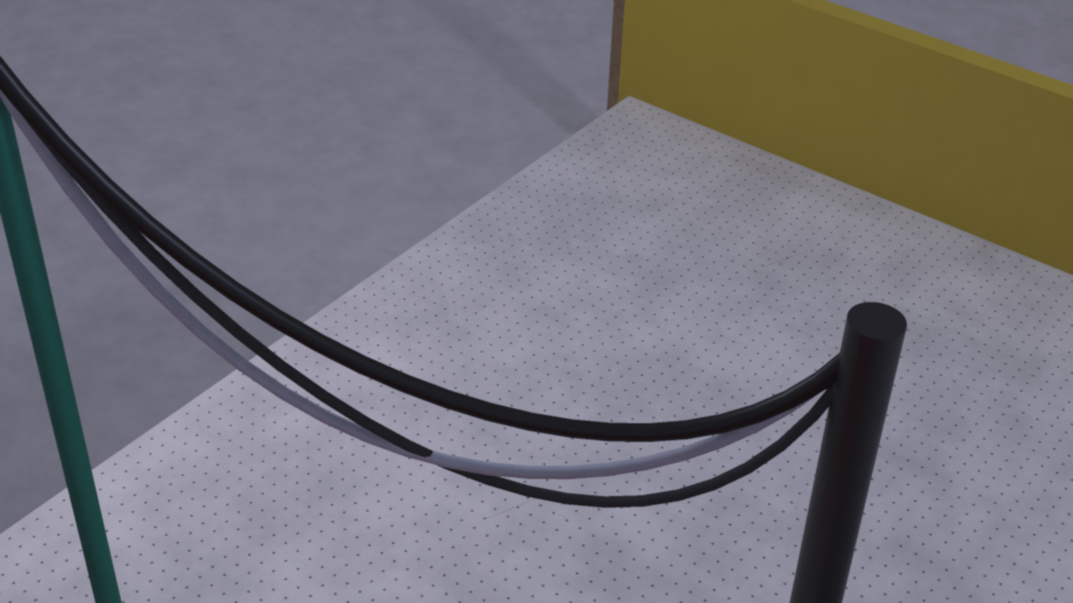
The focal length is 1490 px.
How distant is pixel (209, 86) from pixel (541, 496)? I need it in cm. 212.6 cm
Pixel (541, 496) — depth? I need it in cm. 69.6 cm
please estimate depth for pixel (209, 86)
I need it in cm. 268.2 cm
